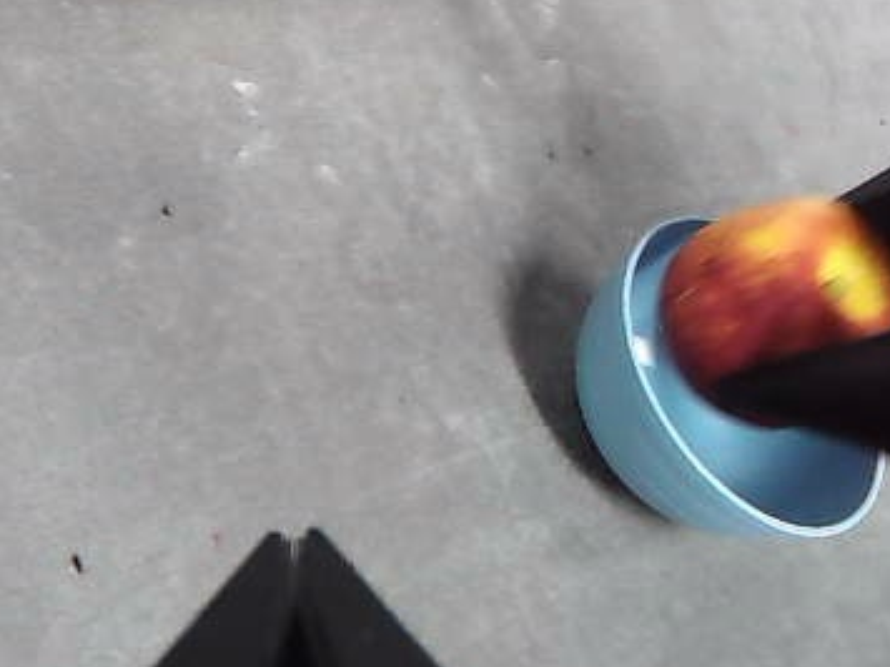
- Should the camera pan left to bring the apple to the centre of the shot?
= no
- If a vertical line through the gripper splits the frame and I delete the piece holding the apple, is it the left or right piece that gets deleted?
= right
